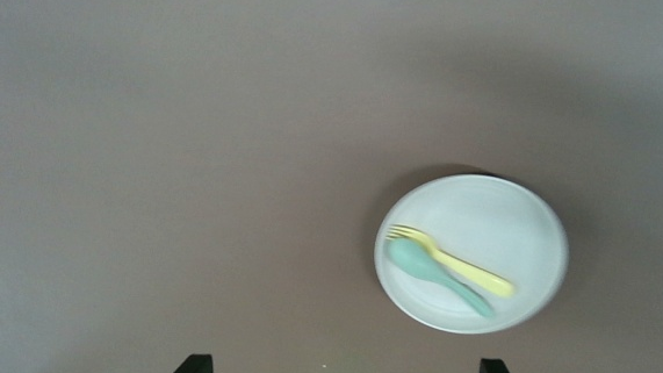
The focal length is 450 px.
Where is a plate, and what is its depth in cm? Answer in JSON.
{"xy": [483, 220], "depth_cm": 49.1}
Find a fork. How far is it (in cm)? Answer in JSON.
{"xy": [491, 281], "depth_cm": 51.9}
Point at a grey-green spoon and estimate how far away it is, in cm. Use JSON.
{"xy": [406, 252], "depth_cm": 49.9}
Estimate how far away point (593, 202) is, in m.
0.47
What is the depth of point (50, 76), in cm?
47.7
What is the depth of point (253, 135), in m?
0.48
